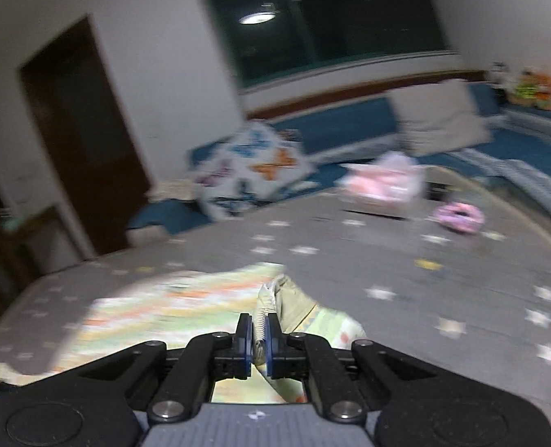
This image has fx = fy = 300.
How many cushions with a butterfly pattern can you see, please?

One

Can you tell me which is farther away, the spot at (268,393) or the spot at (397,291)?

spot at (397,291)

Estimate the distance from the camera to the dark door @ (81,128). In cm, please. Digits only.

203

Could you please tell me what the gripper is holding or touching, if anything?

A piece of pale fabric

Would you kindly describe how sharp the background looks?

The background is blurry, with smeared edges on many of the objects.

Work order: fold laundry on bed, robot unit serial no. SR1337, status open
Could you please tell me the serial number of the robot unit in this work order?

SR1337

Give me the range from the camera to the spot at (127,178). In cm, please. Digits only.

219

